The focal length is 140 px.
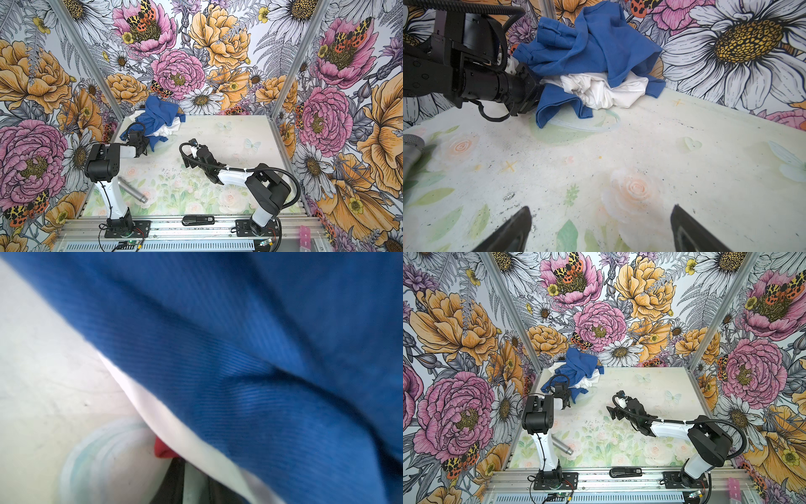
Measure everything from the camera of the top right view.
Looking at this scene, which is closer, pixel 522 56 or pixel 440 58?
pixel 440 58

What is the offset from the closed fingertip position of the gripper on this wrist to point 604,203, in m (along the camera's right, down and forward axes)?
(0.007, 0.056, 0.133)

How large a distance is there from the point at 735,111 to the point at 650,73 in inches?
9.80

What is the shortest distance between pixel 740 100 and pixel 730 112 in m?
0.050

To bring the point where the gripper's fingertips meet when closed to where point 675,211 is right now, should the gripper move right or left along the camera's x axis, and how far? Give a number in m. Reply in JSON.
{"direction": "right", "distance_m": 0.049}

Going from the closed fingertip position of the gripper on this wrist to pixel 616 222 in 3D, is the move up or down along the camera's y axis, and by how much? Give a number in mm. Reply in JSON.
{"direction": "down", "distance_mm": 74}

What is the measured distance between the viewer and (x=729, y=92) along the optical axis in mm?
373

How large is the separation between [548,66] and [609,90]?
150 mm

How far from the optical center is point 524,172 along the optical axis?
26.8cm

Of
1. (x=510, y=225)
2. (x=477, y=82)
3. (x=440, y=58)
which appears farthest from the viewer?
(x=477, y=82)

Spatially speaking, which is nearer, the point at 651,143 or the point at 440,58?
the point at 440,58

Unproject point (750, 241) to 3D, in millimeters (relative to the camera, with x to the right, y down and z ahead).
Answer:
(203, 137, 190)

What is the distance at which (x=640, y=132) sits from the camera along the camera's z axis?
0.320 meters

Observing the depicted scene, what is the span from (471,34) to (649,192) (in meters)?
0.348

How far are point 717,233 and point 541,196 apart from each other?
26.8 centimetres

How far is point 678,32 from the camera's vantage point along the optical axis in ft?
1.209

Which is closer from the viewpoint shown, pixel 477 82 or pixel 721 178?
pixel 477 82

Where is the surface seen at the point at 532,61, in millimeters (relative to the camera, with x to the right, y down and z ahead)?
(-175, -172, 361)

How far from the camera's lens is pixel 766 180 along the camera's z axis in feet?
0.794

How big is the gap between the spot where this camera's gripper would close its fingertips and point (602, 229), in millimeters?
137

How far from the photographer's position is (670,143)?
0.979 ft

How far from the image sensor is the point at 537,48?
1.173ft

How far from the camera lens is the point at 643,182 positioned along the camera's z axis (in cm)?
24.7

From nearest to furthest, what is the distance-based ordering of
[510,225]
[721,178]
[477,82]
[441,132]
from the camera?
[510,225] < [477,82] < [721,178] < [441,132]

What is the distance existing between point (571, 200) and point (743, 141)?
0.361 m

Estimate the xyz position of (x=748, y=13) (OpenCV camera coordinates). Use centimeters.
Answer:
(29.5, -22.5, 28.4)

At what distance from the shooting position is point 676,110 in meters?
0.365
